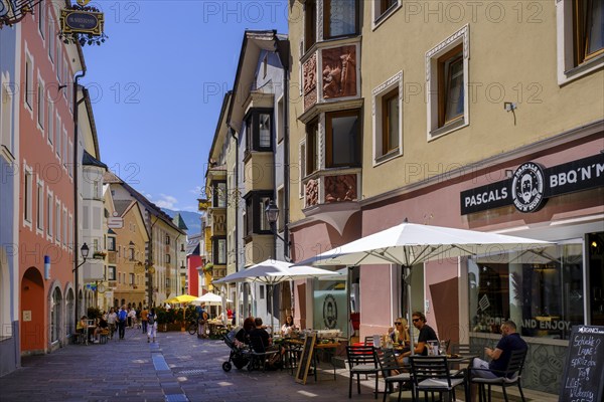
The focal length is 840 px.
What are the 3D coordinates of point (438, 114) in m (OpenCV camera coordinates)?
(2.80, -1.79, 17.17)

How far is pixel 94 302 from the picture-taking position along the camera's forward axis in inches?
2623

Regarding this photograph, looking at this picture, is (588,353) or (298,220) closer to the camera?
(588,353)

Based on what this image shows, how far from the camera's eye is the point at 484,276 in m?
15.1

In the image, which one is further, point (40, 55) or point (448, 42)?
point (40, 55)

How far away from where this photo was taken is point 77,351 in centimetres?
3319

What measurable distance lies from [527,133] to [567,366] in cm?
420

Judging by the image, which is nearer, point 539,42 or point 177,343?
point 539,42

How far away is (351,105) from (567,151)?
986cm

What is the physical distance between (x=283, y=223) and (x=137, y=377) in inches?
482

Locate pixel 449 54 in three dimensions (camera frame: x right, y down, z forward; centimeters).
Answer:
(295, -293, 1672)

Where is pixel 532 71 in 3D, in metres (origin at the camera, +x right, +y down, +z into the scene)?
(3.66, -2.06, 13.31)

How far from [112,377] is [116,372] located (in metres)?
1.71

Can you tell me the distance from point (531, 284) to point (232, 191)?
121 ft

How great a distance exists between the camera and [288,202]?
100ft

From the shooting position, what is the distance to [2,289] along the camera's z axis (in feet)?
70.6

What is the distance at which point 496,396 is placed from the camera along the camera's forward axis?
1333 centimetres

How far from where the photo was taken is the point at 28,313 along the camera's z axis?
2891 centimetres

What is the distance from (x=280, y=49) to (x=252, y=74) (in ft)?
35.4

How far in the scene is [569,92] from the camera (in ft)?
40.0

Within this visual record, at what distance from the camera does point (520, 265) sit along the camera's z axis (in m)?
14.1

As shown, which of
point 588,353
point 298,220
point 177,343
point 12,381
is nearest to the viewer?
point 588,353

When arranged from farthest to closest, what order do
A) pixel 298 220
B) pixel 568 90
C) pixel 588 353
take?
pixel 298 220
pixel 568 90
pixel 588 353
